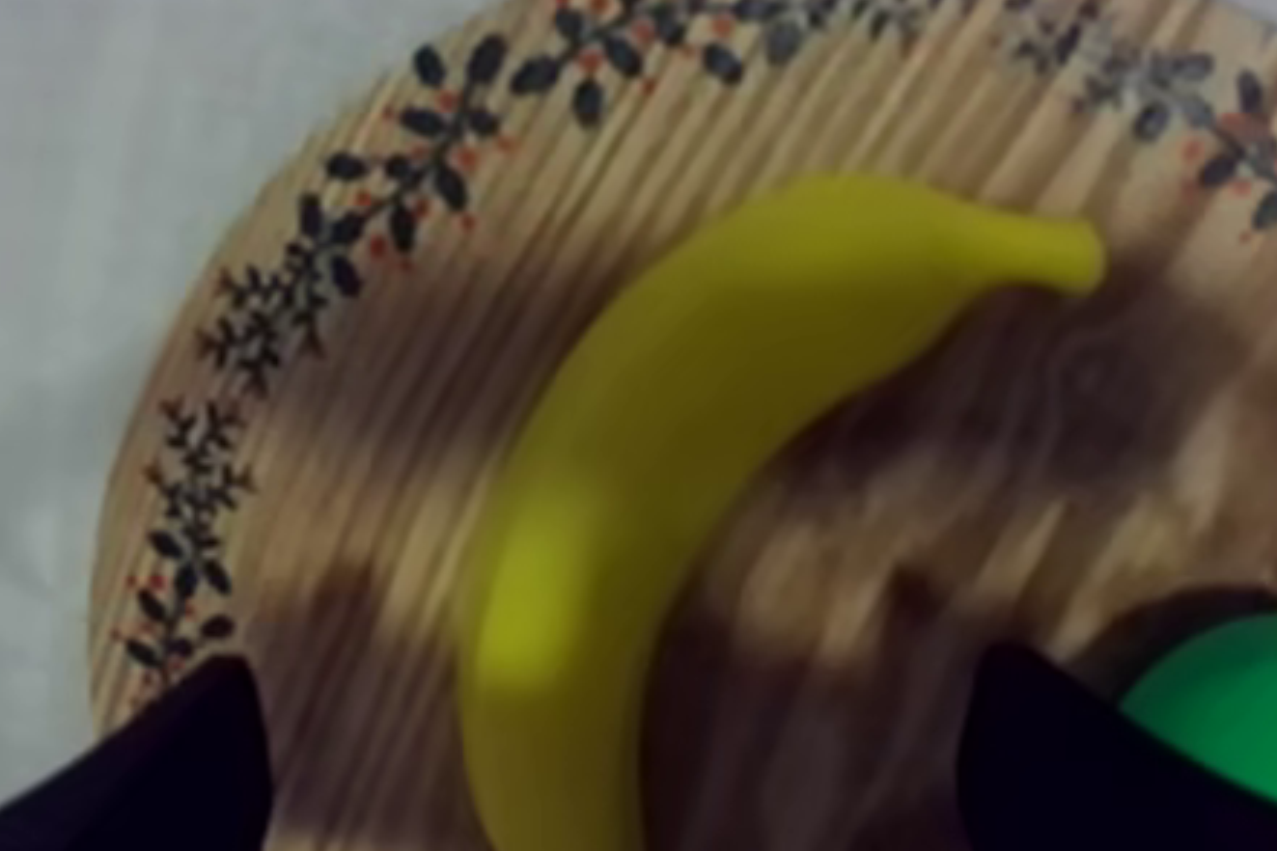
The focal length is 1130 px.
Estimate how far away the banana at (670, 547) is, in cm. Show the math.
Real size ≈ 12.9 cm
Opposite edges: (479, 815), (926, 189)
Size in the image = √((926 - 479)² + (815 - 189)²) = 769 px
Distance from the camera = focal length × real size / size in the image = 1130 × 12.9 / 769 = 19.0 cm
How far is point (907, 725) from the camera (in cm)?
20.4
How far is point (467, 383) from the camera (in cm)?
20.2
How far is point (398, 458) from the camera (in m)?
0.206
